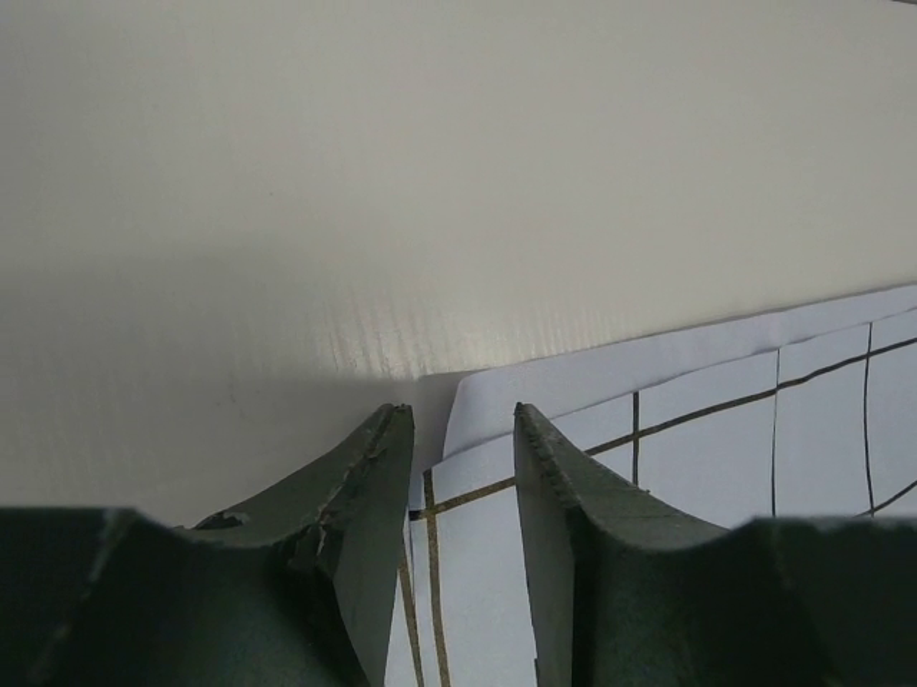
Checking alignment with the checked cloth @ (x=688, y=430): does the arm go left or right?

Right

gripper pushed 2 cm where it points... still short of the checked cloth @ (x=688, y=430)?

Yes

